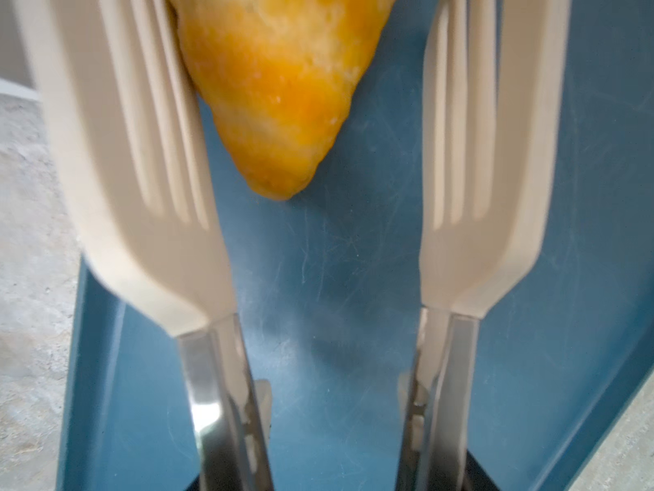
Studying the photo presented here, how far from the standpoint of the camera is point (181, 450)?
13.3cm

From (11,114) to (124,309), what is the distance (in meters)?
0.07

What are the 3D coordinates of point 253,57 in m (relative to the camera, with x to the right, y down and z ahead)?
(-0.016, -0.039, 0.064)

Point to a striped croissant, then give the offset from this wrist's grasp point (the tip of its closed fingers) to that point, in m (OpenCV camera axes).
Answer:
(285,85), offset (-0.012, -0.092, -0.022)

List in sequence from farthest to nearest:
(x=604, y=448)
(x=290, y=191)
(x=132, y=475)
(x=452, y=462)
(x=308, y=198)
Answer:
(x=604, y=448), (x=132, y=475), (x=308, y=198), (x=290, y=191), (x=452, y=462)

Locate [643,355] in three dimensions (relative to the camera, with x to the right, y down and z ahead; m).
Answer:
(0.176, 0.057, 0.142)

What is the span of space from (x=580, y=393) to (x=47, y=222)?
0.892 feet

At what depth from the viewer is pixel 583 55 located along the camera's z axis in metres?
0.11

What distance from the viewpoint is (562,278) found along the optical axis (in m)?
0.13

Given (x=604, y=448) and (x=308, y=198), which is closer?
(x=308, y=198)

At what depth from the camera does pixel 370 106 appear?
10.4cm

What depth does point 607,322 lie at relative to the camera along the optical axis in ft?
0.46

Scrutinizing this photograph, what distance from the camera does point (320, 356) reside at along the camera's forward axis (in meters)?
0.13

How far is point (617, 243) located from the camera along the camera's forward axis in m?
0.13

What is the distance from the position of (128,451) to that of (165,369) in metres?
0.05

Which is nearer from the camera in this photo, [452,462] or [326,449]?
[452,462]

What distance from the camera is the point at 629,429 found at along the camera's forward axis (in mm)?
170

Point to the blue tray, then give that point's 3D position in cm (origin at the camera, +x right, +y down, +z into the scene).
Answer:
(340, 254), at (0.6, 0.4, 11.5)

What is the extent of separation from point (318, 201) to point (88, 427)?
14.0 centimetres
